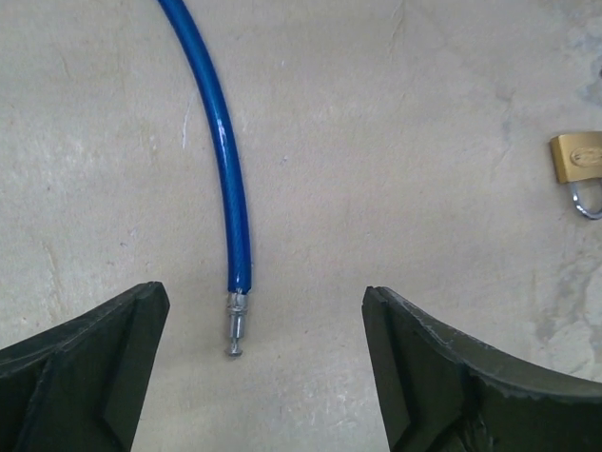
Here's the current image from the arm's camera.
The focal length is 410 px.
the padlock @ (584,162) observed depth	26.2 cm
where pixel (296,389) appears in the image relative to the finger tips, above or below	below
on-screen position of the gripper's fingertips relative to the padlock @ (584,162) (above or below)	below
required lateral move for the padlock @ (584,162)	right
